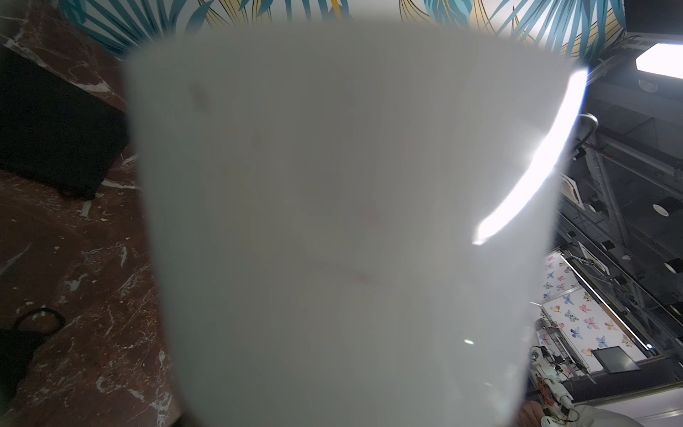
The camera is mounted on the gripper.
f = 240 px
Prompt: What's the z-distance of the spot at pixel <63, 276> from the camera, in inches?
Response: 12.1in, roughly.

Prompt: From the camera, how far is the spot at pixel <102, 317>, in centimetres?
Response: 31.5cm or so.

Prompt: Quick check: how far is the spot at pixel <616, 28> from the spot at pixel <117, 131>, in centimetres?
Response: Best guess: 116.1cm.

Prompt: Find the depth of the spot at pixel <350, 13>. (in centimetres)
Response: That's 56.5cm.

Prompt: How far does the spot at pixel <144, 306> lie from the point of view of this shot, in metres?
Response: Depth: 0.354m.

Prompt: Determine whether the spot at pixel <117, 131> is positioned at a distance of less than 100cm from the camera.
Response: yep

